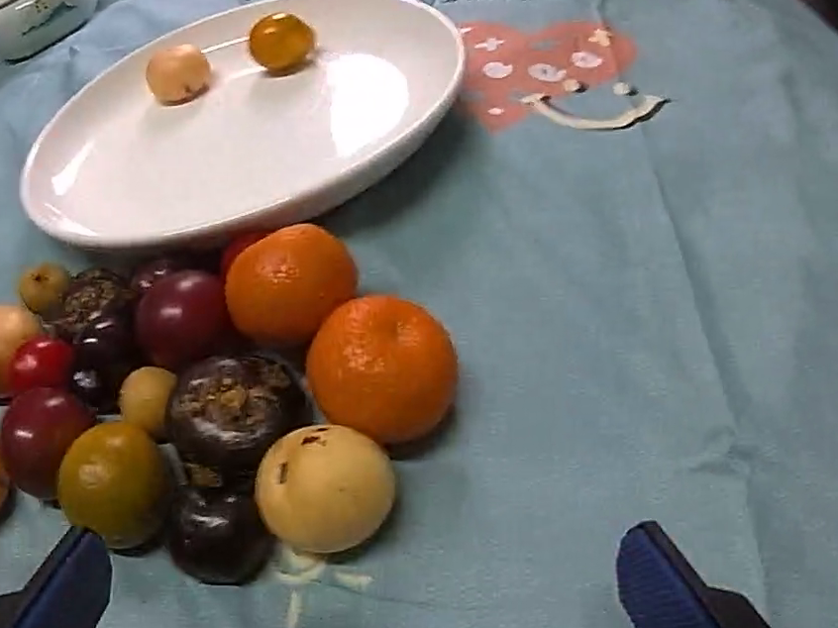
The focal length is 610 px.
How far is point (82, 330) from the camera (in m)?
0.213
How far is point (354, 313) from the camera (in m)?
0.184
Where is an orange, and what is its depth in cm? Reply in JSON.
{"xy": [383, 365], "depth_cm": 17.4}
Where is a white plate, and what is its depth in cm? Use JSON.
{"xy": [119, 172], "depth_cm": 32.4}
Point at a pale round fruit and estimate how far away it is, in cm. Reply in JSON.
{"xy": [323, 485], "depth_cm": 15.7}
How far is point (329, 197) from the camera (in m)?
0.240
